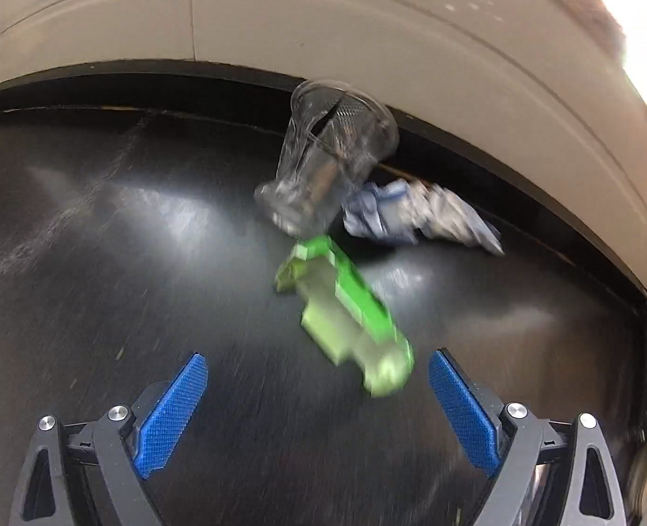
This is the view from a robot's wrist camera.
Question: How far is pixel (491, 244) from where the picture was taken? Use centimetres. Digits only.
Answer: 18.5

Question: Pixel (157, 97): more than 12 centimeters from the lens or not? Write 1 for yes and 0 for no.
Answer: 1

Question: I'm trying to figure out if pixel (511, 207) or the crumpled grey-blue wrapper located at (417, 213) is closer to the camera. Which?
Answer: crumpled grey-blue wrapper located at (417, 213)

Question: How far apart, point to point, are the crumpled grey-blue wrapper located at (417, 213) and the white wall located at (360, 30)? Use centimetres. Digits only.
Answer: 11.1

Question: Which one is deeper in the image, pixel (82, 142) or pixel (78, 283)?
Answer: pixel (82, 142)

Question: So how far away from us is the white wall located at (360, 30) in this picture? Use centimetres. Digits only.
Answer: 11.9

